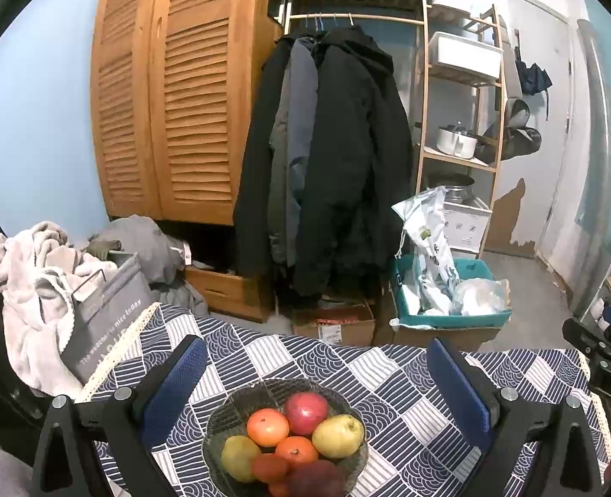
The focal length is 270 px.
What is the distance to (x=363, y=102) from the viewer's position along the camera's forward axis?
597mm

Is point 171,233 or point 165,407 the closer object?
point 165,407

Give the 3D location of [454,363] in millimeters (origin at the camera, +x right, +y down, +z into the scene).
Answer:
(56, 43, 82)

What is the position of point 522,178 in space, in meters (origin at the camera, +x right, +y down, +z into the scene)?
(1.454, -0.498, 1.306)

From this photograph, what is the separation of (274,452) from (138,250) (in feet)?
2.34

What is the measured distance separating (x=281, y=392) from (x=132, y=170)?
929 mm

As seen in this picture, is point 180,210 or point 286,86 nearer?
point 286,86

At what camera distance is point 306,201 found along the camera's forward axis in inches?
25.14

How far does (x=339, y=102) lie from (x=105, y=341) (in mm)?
781

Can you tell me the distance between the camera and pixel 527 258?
1.52 metres

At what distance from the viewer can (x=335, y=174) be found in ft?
2.01

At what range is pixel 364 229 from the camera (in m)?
0.75

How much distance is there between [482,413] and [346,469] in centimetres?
34.8

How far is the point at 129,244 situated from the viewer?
727 mm

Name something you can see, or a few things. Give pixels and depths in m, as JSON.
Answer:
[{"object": "fruit bowl", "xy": [285, 446], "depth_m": 0.300}]

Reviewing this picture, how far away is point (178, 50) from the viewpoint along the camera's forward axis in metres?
0.59

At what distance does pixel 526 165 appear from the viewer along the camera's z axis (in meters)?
1.26
